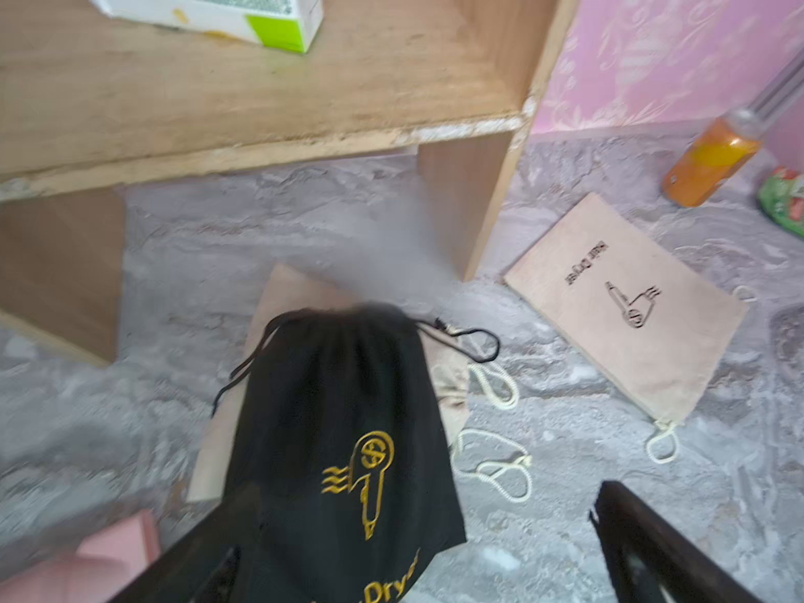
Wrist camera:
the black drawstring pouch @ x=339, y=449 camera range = 21 cm.
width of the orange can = 6 cm.
